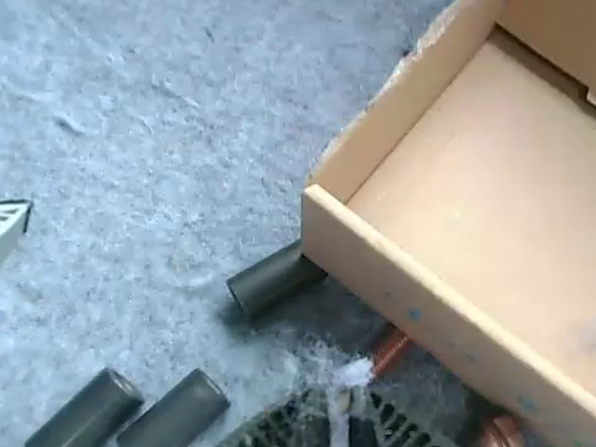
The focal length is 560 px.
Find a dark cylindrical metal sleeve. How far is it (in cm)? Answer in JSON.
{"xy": [85, 422], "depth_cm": 18.0}
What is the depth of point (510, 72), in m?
0.250
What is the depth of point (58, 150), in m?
0.230
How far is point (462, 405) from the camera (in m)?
0.203
